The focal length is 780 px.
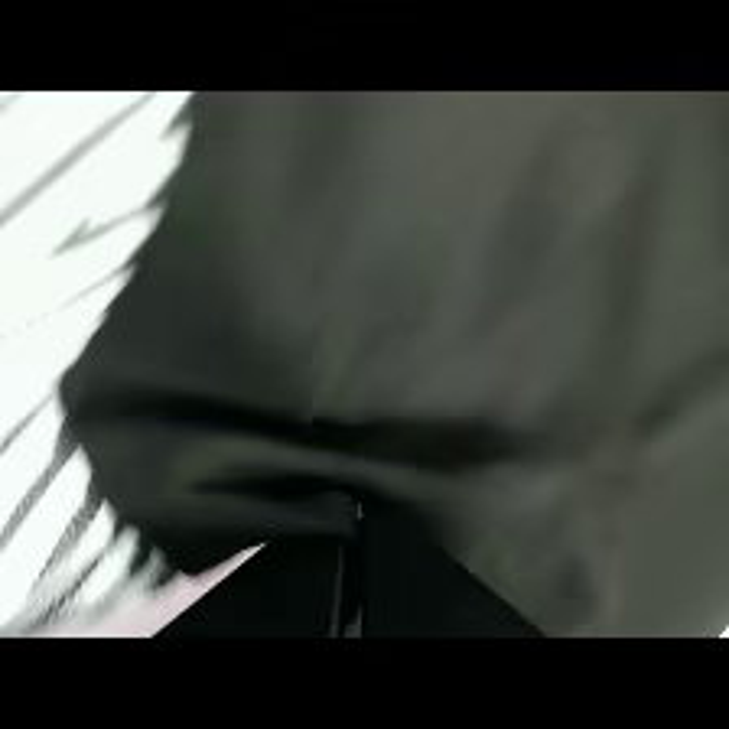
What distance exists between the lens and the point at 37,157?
8.4 centimetres

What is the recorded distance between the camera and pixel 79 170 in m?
0.088

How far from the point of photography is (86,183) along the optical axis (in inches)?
3.52

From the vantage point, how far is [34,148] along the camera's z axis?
0.275 ft
